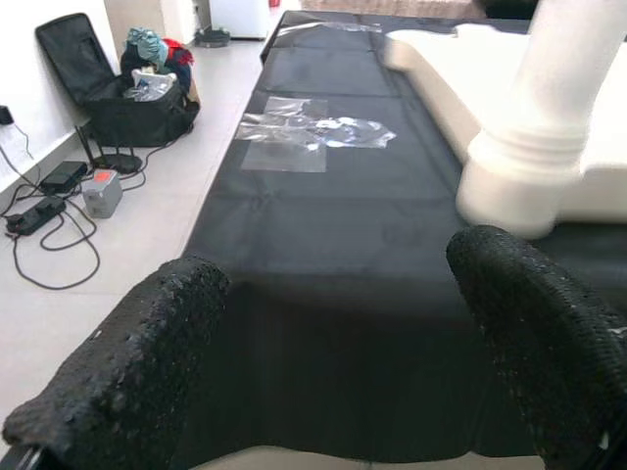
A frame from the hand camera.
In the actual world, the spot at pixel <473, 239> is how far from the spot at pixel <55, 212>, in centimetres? 149.7cm
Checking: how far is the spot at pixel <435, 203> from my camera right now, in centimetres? 27.5cm
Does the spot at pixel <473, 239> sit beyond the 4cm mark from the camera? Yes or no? Yes
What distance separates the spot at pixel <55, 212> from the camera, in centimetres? 130.2cm
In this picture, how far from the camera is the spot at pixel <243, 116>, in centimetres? 39.5cm
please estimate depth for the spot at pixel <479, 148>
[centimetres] 25.6cm
